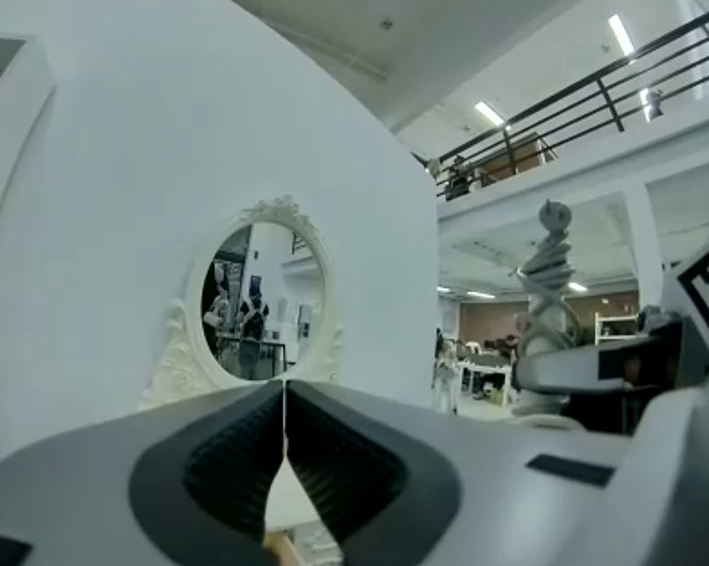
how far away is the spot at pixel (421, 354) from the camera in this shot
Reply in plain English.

The estimated depth of the spot at pixel (421, 354) from the camera is 133.5 cm.

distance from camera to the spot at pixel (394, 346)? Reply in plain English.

The camera sees the spot at pixel (394, 346) at a depth of 123.3 cm.

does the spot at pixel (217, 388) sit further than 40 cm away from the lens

Yes.

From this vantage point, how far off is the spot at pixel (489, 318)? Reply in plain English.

Seen from the camera, the spot at pixel (489, 318) lies at a depth of 785.0 cm.

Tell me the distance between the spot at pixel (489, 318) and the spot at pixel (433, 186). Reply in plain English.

The direct distance between the spot at pixel (489, 318) and the spot at pixel (433, 186) works out to 730.3 cm.

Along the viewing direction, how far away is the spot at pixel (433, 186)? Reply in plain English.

The spot at pixel (433, 186) lies at roughly 157.3 cm from the camera.

